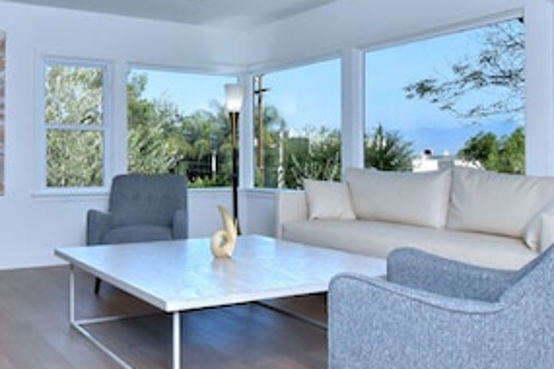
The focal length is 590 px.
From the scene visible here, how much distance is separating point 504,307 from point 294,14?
469cm

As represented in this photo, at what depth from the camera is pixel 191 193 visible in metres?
6.34

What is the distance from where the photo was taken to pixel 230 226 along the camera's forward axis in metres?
3.18

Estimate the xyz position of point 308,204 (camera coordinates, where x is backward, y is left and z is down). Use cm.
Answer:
(-479, -22, 16)

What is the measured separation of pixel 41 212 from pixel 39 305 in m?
1.69

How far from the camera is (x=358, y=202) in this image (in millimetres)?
4800

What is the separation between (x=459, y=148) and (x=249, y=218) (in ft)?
8.63

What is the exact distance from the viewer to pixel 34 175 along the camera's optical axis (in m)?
5.12

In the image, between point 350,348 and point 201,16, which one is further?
point 201,16

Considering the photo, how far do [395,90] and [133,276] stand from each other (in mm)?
3264

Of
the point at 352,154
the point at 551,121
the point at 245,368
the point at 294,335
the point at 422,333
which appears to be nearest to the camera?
the point at 422,333

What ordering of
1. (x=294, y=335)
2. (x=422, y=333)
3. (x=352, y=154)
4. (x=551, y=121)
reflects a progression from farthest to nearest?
(x=352, y=154) > (x=551, y=121) > (x=294, y=335) > (x=422, y=333)

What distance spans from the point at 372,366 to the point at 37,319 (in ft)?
7.42

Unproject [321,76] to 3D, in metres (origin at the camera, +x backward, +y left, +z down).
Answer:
(-5.87, -0.40, -1.06)

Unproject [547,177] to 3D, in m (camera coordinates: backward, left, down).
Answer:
(-3.88, -1.58, -0.05)

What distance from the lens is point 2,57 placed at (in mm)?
4876

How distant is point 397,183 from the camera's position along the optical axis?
15.0 feet

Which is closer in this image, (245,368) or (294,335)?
(245,368)

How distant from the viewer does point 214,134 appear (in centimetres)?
657

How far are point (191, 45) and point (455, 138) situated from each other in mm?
2914

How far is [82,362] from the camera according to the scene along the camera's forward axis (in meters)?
2.72

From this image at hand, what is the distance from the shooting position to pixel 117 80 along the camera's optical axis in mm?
5641

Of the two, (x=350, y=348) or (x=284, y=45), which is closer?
(x=350, y=348)
